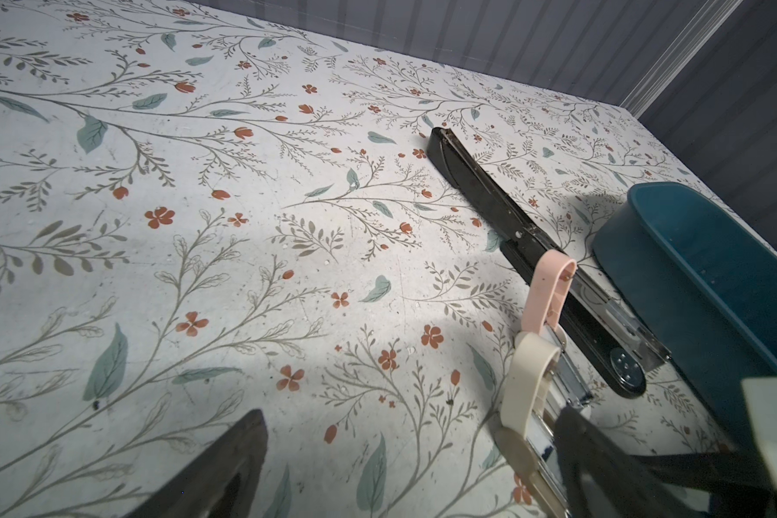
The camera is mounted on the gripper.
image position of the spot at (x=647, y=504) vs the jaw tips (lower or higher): lower
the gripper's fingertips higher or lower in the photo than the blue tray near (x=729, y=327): lower
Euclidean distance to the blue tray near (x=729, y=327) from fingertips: 27.2 cm
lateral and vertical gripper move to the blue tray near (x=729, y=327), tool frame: right 24.3 cm; down 5.5 cm
